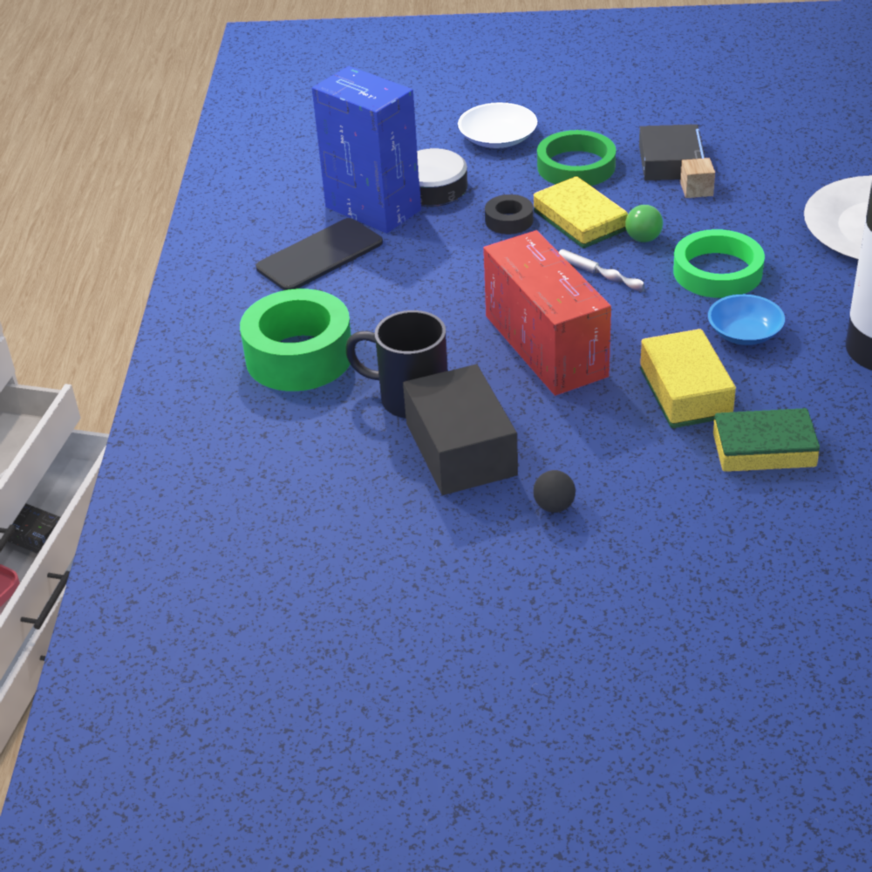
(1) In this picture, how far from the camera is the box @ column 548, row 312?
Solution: 1.50 m, roughly.
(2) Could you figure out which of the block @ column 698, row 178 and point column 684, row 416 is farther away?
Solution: The block @ column 698, row 178 is the farther one.
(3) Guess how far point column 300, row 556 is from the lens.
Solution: Looks like 1.39 m.
